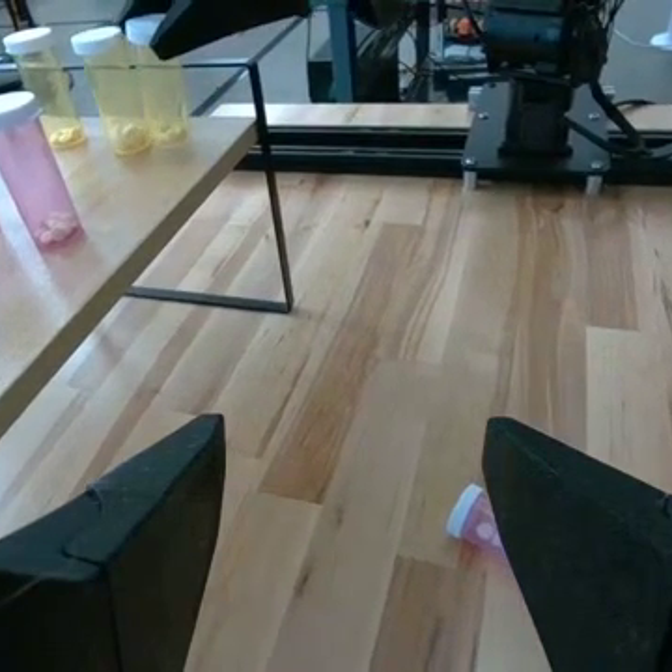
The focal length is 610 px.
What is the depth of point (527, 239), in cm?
48.4
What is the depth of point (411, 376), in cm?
38.7
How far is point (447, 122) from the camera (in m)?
0.647
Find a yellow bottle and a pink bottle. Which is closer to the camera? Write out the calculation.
Yellow bottle: at (103, 47), depth ≈ 30.6 cm
Pink bottle: at (2, 114), depth ≈ 23.3 cm
Depths: 23.3 < 30.6
Closer to the camera: pink bottle
